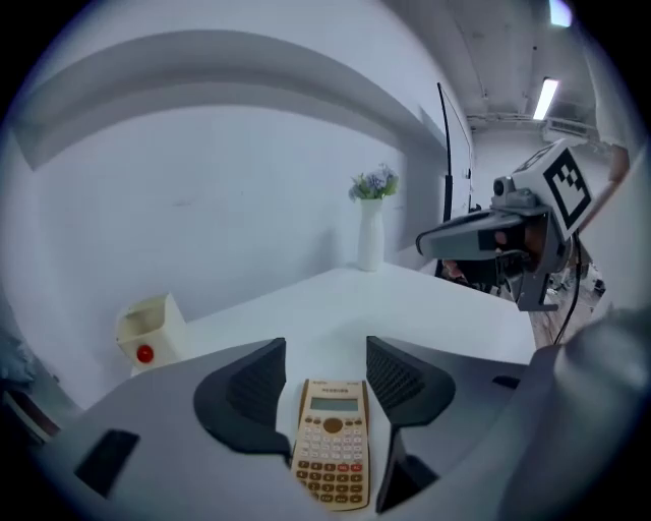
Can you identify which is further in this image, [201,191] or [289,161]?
[289,161]

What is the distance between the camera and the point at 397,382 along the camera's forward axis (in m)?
0.061

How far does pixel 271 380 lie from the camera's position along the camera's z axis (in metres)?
0.073

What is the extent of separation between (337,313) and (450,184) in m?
0.843

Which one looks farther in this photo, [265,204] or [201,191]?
[265,204]

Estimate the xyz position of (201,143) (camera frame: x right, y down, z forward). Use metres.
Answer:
(-0.342, -0.324, 0.295)

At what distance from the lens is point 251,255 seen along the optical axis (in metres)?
0.472

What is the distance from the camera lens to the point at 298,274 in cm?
59.4

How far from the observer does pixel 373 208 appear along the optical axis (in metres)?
0.454

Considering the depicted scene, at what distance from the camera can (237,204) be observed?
0.407m

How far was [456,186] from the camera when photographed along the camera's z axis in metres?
0.672

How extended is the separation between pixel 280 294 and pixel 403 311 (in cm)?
32.6

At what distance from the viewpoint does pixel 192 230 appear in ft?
1.150

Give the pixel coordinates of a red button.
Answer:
(145, 354)

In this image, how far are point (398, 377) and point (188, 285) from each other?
54.5 centimetres

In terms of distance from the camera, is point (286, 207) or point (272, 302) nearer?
point (272, 302)

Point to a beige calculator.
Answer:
(332, 440)

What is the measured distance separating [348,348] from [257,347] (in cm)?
21.6

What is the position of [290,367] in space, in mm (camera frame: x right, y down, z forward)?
(-56, 174, 215)
